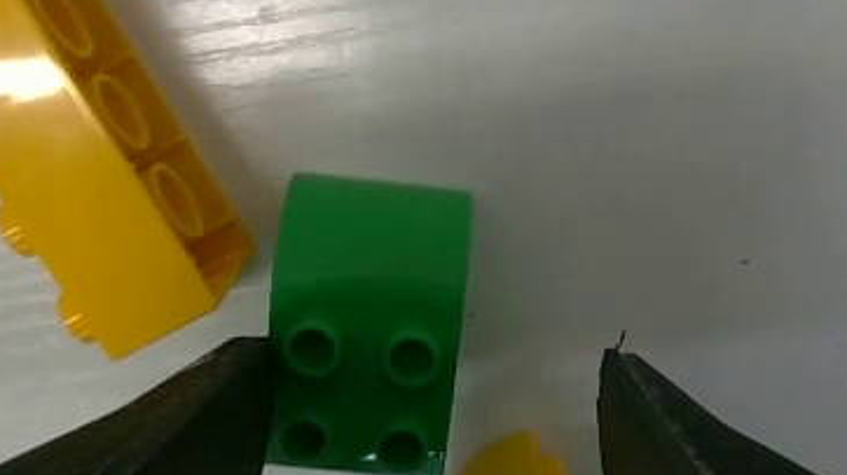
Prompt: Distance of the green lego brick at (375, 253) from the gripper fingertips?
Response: 0.021 m.

